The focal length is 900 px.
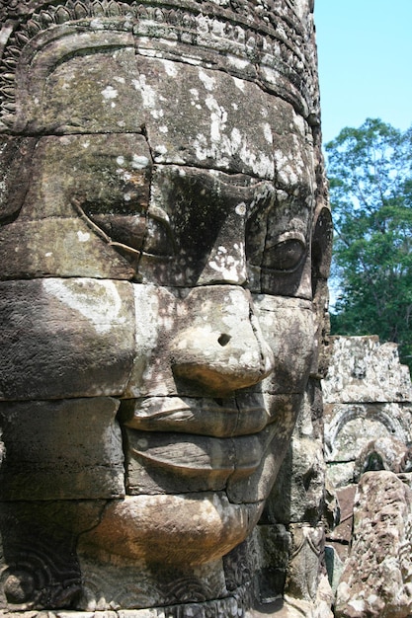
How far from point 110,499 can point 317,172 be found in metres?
2.19

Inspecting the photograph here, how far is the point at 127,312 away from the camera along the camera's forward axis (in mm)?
3773

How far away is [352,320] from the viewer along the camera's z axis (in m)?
29.0

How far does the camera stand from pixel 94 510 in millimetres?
3793

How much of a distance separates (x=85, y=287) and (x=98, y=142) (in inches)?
24.4

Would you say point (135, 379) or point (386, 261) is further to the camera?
point (386, 261)

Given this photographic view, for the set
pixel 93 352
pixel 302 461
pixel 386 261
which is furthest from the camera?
pixel 386 261

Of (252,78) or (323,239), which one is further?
(323,239)

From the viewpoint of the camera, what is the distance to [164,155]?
3.84m

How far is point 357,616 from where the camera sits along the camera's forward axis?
4.64 meters

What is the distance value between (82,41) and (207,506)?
207cm

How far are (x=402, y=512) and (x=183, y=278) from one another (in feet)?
6.57

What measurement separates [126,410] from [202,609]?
100 centimetres

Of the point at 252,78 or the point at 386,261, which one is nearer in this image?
the point at 252,78

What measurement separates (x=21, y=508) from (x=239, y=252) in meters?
1.46

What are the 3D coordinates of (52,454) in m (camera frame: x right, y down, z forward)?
(-0.64, 0.61, 3.74)

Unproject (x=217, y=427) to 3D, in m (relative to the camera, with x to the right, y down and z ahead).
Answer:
(0.05, 0.52, 3.91)

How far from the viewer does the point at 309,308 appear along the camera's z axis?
457cm

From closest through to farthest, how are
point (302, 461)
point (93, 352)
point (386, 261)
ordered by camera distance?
point (93, 352) → point (302, 461) → point (386, 261)

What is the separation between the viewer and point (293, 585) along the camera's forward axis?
4758mm

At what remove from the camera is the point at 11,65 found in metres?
3.83

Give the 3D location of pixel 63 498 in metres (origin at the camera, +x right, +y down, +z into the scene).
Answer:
(-0.60, 0.80, 3.79)

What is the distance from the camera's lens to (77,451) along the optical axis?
3.75 metres
